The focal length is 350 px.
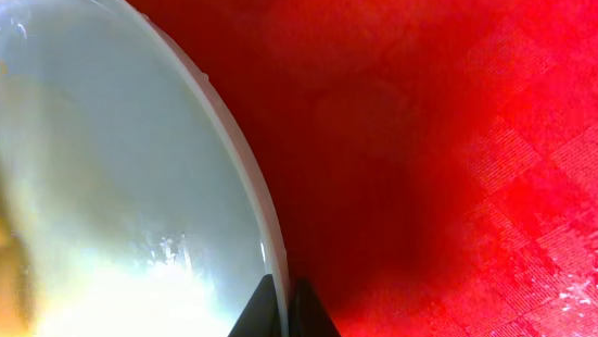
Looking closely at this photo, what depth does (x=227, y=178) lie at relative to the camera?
95 mm

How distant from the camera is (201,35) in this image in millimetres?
92

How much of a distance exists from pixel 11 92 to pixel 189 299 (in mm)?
98

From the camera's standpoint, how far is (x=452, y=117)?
0.247 feet

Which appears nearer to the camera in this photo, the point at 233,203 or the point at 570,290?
the point at 570,290

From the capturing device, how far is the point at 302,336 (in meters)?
0.063

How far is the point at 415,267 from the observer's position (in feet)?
0.281

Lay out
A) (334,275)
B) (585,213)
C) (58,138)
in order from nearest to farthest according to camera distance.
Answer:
(585,213) < (334,275) < (58,138)

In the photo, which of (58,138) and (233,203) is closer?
(233,203)

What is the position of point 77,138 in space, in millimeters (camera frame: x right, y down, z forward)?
(-74, -10, 114)

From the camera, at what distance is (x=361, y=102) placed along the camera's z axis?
8.1 cm

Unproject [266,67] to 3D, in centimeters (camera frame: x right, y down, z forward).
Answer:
(-0.8, -2.5, 8.8)

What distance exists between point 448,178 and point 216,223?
0.063m

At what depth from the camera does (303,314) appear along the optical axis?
71 mm

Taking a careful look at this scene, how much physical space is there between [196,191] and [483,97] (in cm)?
7.6

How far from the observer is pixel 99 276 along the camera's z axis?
0.415 feet

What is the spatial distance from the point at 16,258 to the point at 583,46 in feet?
0.640

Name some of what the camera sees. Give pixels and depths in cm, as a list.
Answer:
- red tray floor (462, 133): 7.5 cm
